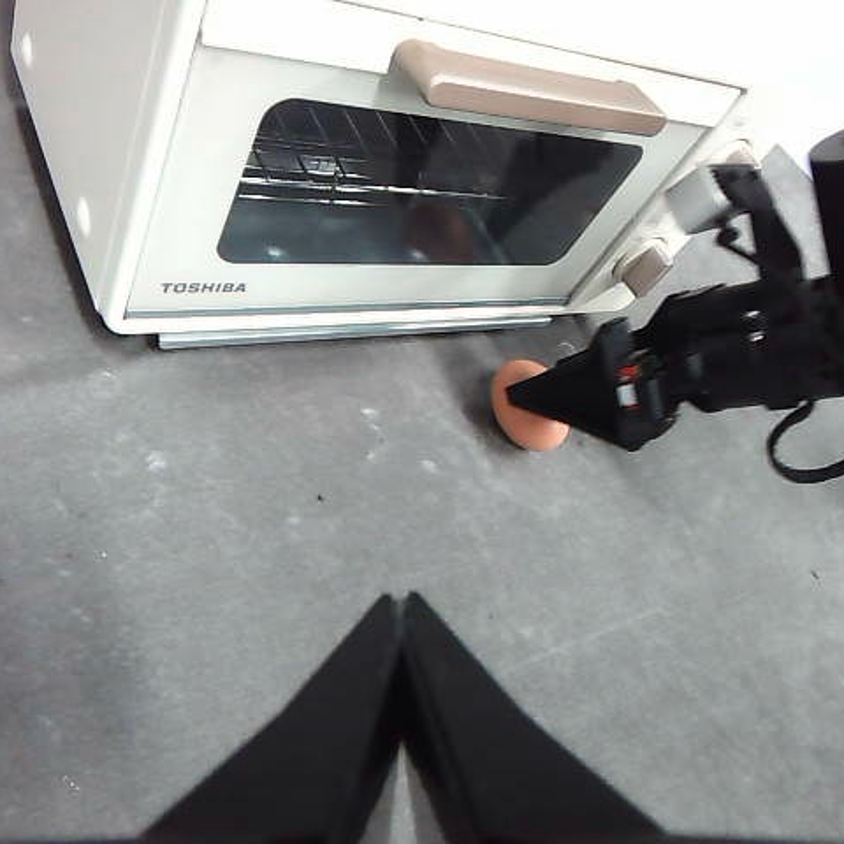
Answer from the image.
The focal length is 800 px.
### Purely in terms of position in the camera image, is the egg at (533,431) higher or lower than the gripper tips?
higher

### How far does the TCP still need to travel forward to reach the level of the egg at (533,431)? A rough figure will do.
0.33 m

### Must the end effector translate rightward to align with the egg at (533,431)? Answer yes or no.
yes

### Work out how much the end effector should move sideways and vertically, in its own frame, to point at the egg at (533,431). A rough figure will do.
right 0.08 m, down 0.10 m

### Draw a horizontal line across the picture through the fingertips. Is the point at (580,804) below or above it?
below

